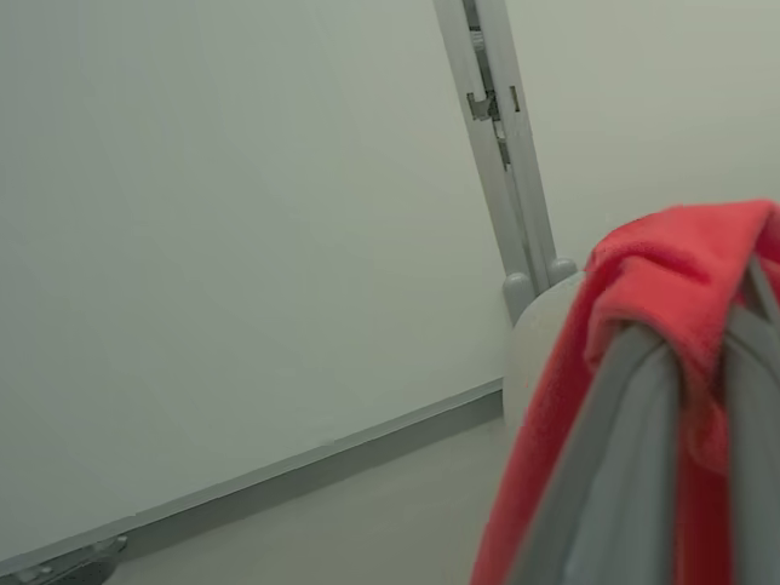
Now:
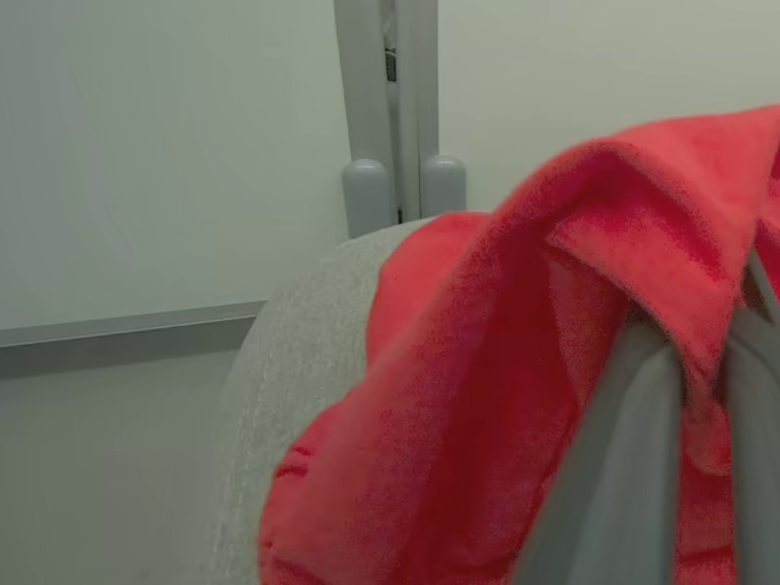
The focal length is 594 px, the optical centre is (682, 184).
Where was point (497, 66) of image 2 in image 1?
[579, 190]
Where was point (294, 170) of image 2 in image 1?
[473, 292]
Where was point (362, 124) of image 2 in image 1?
[508, 251]
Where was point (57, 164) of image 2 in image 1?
[340, 323]
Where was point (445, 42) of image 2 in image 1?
[546, 185]
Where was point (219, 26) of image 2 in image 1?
[420, 213]
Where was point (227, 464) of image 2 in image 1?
[534, 374]
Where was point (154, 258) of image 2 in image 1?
[399, 375]
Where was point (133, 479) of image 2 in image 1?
[420, 521]
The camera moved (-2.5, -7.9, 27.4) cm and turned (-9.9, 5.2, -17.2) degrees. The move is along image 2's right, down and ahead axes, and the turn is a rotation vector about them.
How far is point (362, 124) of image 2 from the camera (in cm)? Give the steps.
Match in image 1: (508, 251)
Lens distortion: small
Without the rotation = (508, 251) rotated by (9.9, -5.2, 17.2) degrees = (451, 85)
Parallax in x = 451 − 362 = 89 px
Pixels from centre = 451 − 682 = -231 px
Depth = (focal length × move right − pixels from centre × move ahead) / parallax = (594 × (-2.5) − (-231) × 27.4) / 89 = (-1485 − (-6329.4)) / 89 = 4844.4 / 89 = 54.4 cm
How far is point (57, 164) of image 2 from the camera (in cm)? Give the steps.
Match in image 1: (340, 323)
Lens distortion: too large to triangulate
Depth by eye ≈ 45.2 cm
